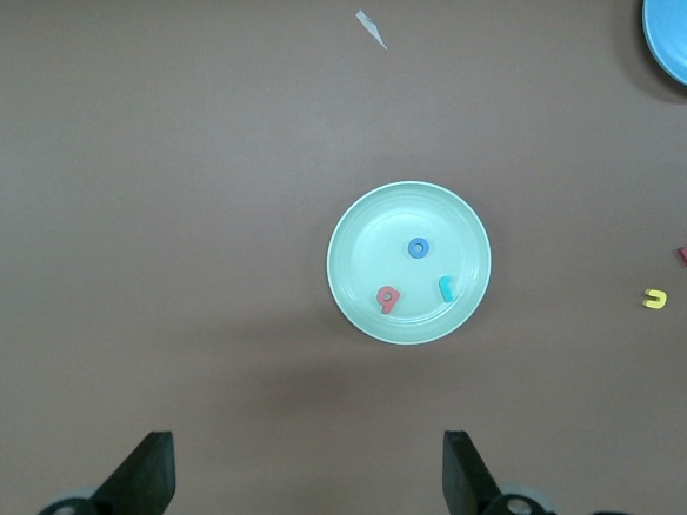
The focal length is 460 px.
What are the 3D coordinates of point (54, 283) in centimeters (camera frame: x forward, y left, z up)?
(56.4, 36.3, -3.3)

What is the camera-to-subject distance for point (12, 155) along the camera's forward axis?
54.8cm

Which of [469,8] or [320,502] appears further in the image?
[320,502]

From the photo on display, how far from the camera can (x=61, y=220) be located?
0.56 meters

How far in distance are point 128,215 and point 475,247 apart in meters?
0.43

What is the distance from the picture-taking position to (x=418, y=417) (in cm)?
59.0

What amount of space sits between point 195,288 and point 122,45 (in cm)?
30.2

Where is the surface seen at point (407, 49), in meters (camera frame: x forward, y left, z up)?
(0.547, -0.076, 0.247)

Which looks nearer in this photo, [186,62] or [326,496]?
[186,62]

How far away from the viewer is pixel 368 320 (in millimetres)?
561

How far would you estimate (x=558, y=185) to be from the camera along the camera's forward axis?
566mm

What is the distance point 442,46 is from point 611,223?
303mm

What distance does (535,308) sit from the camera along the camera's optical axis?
0.58 metres

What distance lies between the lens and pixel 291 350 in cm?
57.9

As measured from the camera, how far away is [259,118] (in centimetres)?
55.0

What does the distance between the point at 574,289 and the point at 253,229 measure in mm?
413

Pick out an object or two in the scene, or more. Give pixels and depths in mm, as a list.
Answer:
- green plate [365,234]: 563 mm

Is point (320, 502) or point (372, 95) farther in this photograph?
point (320, 502)
